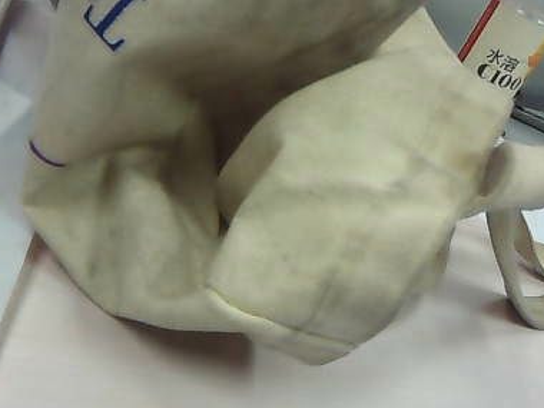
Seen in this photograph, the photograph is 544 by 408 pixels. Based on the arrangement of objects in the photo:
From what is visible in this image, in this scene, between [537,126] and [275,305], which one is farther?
[537,126]

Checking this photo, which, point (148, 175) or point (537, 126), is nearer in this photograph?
point (148, 175)

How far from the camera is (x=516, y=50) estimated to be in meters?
0.58

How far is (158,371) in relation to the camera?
10.13 inches

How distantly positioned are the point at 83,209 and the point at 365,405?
0.501 ft

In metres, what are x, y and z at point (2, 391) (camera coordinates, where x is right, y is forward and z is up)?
(-0.094, 0.222, -0.065)

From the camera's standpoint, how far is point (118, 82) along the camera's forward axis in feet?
0.79

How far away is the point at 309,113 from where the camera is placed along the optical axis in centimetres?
23.8

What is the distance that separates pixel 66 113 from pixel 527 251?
0.34 meters

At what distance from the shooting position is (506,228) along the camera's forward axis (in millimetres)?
343

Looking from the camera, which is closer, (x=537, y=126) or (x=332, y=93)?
(x=332, y=93)

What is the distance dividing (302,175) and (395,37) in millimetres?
72

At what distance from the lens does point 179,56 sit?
0.23 m

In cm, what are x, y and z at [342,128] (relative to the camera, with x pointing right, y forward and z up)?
(2.5, 23.4, 2.7)

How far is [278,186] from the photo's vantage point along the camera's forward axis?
9.00 inches

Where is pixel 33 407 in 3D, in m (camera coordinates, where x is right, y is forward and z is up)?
(-0.084, 0.223, -0.071)

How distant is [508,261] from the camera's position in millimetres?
363

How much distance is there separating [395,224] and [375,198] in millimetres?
11

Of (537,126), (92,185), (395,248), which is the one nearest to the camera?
(395,248)

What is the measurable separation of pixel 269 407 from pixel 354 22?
15.6 centimetres

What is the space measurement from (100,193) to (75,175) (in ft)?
0.04

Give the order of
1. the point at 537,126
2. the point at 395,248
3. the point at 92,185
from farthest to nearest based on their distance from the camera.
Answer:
the point at 537,126 → the point at 92,185 → the point at 395,248

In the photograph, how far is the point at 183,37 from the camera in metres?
0.23
